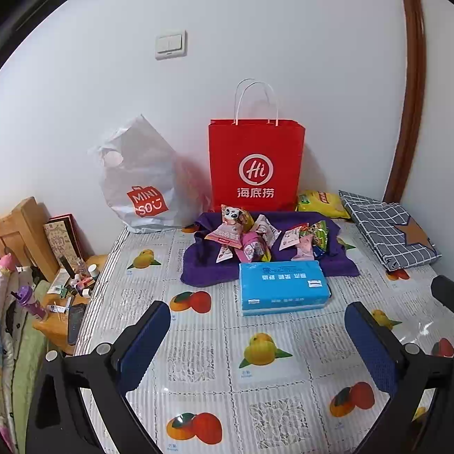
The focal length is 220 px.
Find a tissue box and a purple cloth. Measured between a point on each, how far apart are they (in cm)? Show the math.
Tissue box: pixel (273, 287), depth ≈ 35.7 cm
Purple cloth: pixel (201, 270), depth ≈ 41.1 cm
Gap across the image ≈ 13.9 cm
Depth gap = 41.1 - 35.7 = 5.4 cm
Distance = √(gap across the image² + depth gap²) = √(13.9² + 5.4²) = 14.9 cm
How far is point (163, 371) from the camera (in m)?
0.274
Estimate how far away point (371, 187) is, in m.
0.739
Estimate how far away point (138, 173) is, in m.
0.406
